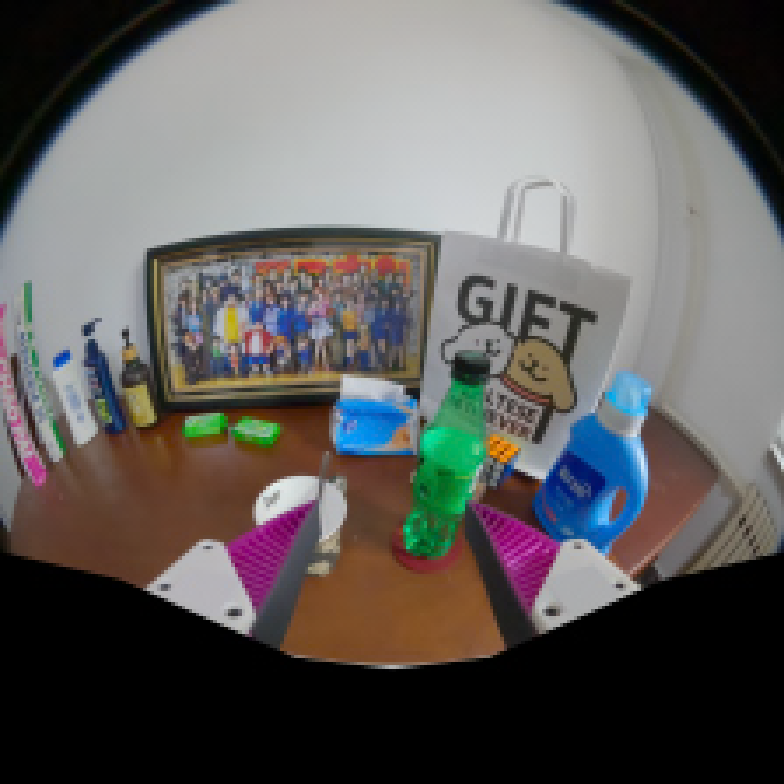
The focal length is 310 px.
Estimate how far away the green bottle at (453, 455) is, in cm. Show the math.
Physical size ≈ 5.5 cm
Opposite edges: (422, 449), (484, 461)
Size in the image = √((484 - 422)² + (461 - 449)²) = 63 px
Depth = focal length · physical size / size in the image = 310 · 5.5 / 63 = 27.1 cm
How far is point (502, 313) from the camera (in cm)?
42.5
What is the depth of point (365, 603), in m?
0.271
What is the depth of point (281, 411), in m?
0.592
